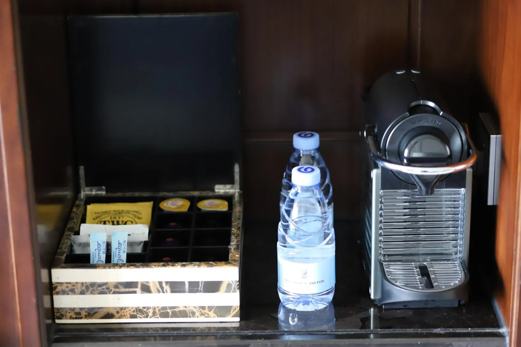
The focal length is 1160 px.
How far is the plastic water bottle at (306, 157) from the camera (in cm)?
146.6
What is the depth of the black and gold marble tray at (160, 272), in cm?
128.4
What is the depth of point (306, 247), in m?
1.328
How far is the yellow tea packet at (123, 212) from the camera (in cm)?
140.5
